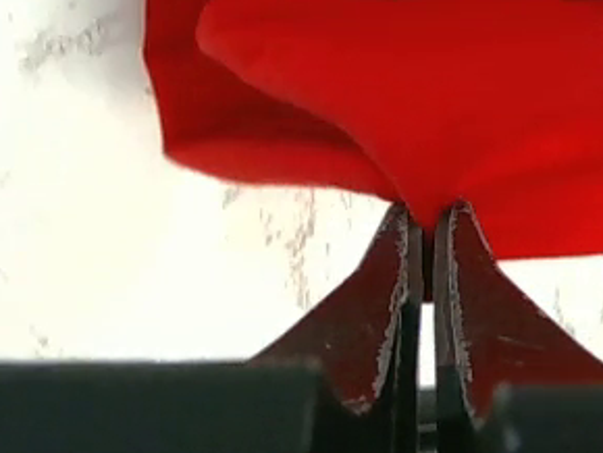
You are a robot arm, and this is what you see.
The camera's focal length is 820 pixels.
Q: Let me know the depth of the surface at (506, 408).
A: I'd estimate 37 millimetres.
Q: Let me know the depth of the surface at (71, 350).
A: I'd estimate 352 millimetres.
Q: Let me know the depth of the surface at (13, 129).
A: I'd estimate 312 millimetres.
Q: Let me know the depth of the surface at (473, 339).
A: I'd estimate 85 millimetres.
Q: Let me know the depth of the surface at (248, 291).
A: I'd estimate 370 millimetres.
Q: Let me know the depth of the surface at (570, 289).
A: I'd estimate 439 millimetres.
